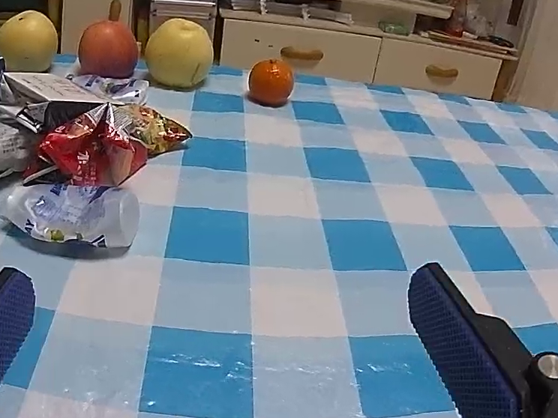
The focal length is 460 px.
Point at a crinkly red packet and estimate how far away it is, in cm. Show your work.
Position in the image: (89, 148)
Edges: (65, 174), (123, 128)
Size in pixels = sqrt((123 - 65)**2 + (174 - 128)**2) = 74 px
Actual size ~ 5.5 cm
Depth = focal length * actual size / size in pixels = 460 * 5.5 / 74 = 34.2 cm
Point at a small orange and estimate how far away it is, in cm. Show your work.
Position in the image: (272, 81)
Edges: (271, 59), (271, 105)
Size in pixels = 105 - 59 = 46 px
Actual size ~ 5.3 cm
Depth = focal length * actual size / size in pixels = 460 * 5.3 / 46 = 53.0 cm
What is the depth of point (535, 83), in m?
1.527
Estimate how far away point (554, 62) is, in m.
1.440
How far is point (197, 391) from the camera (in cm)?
20.7
